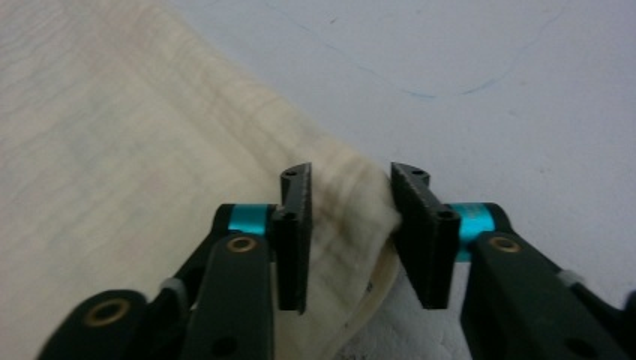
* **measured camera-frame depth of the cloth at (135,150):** 13 cm.
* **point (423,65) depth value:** 14 cm.
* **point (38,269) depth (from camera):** 11 cm.
